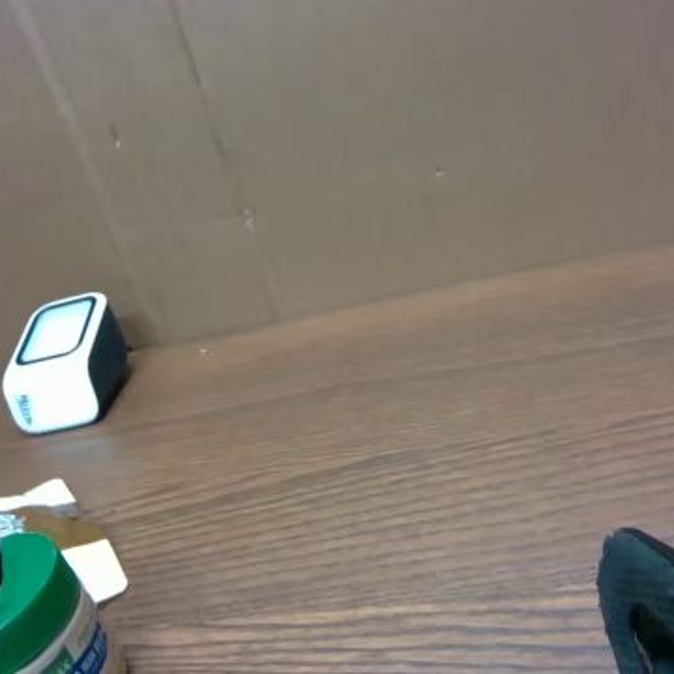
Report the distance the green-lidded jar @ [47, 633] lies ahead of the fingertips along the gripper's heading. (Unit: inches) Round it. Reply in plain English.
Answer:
The forward distance from the fingertips along the tool axis to the green-lidded jar @ [47, 633] is 4in.
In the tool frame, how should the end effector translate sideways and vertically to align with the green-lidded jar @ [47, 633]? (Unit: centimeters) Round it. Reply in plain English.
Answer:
In the gripper frame, pointing the fingers straight at the green-lidded jar @ [47, 633] calls for a shift of 11cm to the left and 15cm down.
